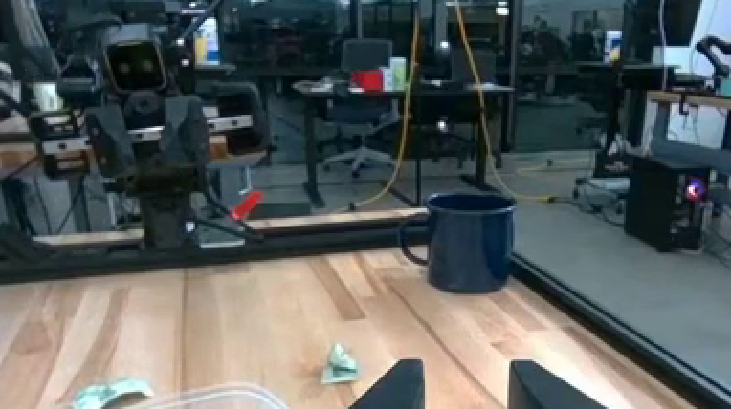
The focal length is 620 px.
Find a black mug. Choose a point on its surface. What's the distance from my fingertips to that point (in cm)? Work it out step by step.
Where the fingertips would meet: at (483, 392), depth ≈ 10.9 cm
Black mug: at (469, 222), depth ≈ 63.0 cm
Forward = object depth - fingertip depth = 63.0 - 10.9 = 52.1 cm
Right of the fingertips ≈ 3.6 cm
Down from the fingertips ≈ -8.4 cm
Distance = √(forward² + right² + down²) = √(52.1² + 3.6² + (-8.4)²) = 52.9 cm
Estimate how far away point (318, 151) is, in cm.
390.7
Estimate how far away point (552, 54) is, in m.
4.551
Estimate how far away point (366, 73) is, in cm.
358.3
